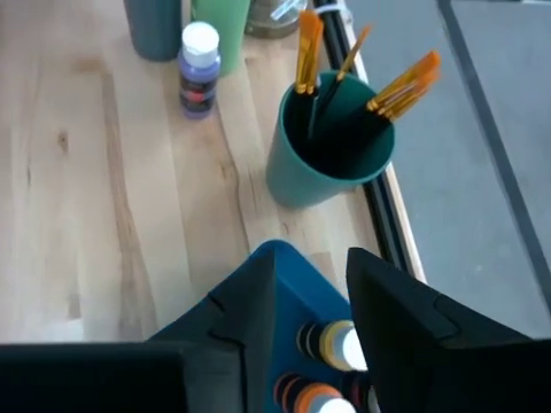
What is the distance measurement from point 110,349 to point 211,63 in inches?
11.45

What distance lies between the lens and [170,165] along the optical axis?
350 millimetres

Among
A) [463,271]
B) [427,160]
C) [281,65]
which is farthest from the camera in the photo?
[427,160]

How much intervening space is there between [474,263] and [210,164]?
1.314 meters

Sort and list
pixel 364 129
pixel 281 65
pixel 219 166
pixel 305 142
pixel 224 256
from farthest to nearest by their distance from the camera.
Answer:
pixel 281 65
pixel 219 166
pixel 224 256
pixel 305 142
pixel 364 129

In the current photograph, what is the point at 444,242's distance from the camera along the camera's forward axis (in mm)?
1367

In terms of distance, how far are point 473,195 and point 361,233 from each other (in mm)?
1283

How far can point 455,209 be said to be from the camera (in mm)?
1416

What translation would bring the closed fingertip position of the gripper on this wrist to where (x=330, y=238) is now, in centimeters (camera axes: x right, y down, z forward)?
(4.0, 1.2, 25.6)

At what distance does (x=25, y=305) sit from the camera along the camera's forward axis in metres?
0.294

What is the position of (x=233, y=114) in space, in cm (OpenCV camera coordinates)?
(-4.2, -9.3, 37.9)

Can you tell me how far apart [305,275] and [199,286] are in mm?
95

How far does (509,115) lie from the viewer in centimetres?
160.8

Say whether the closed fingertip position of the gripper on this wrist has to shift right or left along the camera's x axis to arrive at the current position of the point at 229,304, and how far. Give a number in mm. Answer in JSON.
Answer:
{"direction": "left", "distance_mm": 22}

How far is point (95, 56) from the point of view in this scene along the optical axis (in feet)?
1.194

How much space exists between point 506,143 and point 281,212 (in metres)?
1.571

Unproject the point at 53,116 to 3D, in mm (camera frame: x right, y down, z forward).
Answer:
(-199, -81, 339)

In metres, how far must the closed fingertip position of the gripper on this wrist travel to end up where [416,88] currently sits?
0.185

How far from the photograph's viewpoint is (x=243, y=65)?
1.302 ft

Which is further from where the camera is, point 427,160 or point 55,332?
point 427,160

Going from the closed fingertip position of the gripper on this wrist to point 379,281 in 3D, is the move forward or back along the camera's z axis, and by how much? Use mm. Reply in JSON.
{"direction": "back", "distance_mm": 26}

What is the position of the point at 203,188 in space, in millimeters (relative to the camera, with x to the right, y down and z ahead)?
(-66, -17, 351)

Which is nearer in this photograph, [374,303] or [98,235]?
[374,303]

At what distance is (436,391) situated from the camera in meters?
0.060

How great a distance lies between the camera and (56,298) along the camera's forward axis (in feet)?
0.984

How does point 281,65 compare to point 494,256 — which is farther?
point 494,256

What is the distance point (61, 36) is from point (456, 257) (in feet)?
4.495
